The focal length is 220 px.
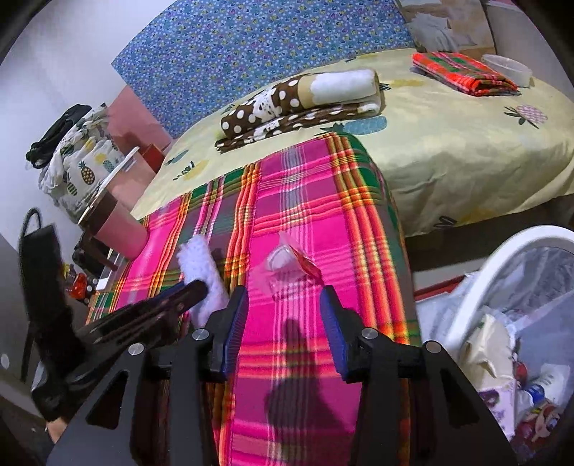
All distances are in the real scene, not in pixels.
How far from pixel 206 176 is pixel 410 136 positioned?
1.678ft

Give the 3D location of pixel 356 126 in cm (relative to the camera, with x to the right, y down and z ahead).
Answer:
(16.3, -24.0, 41.4)

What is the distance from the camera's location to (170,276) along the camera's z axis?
261mm

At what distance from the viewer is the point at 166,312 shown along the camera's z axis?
0.124 m

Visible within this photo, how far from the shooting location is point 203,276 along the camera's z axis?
0.191 meters

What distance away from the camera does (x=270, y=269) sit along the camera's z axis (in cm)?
16.4

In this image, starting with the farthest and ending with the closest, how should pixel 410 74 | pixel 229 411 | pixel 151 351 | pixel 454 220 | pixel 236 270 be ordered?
pixel 410 74 > pixel 454 220 > pixel 236 270 > pixel 229 411 > pixel 151 351

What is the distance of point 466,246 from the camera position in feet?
1.560

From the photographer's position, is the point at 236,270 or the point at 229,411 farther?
the point at 236,270

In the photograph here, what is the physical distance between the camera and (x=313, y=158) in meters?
0.267

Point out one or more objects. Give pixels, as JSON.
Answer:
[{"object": "clear plastic cup", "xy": [283, 266]}]

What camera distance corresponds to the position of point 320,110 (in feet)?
1.571

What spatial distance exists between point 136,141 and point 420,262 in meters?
1.785

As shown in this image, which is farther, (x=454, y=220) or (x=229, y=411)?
(x=454, y=220)

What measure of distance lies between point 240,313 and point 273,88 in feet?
1.969

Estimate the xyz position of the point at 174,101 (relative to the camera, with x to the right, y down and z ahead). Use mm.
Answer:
(-662, -850, 1069)

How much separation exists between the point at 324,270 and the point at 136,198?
3.709ft

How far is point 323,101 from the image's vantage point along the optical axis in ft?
1.486
